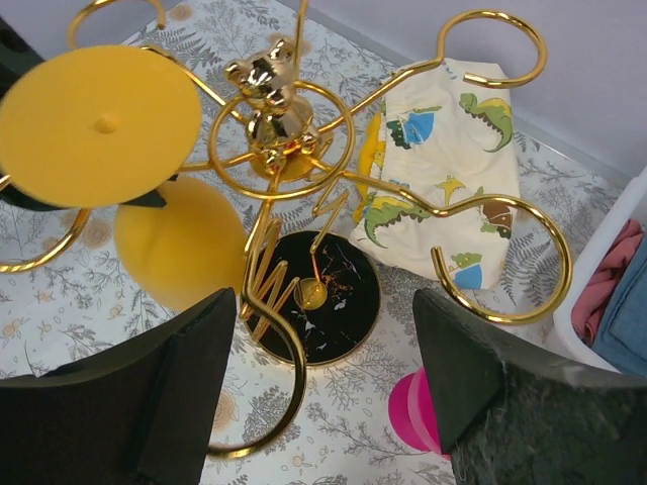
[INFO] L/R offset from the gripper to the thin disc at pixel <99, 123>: 8.7 centimeters to the left.
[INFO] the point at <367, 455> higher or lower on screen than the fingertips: Lower.
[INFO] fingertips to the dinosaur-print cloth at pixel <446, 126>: 39.4 centimeters.
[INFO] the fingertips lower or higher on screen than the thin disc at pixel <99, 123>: Lower.
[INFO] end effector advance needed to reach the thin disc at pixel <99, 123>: 5.1 centimeters.
